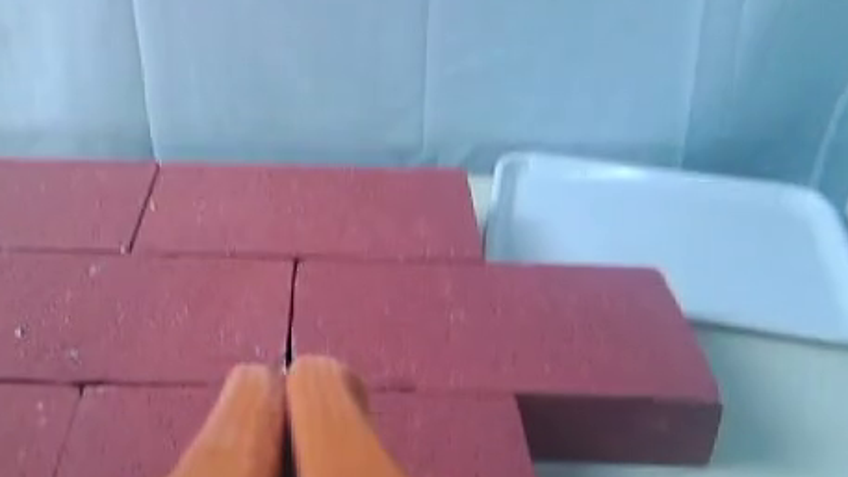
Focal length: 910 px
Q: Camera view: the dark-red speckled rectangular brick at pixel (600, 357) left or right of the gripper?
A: right
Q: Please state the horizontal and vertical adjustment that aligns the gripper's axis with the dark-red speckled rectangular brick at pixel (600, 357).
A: 17.9 centimeters right, 20.1 centimeters down
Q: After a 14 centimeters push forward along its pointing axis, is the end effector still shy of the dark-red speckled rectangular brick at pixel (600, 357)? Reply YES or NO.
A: YES
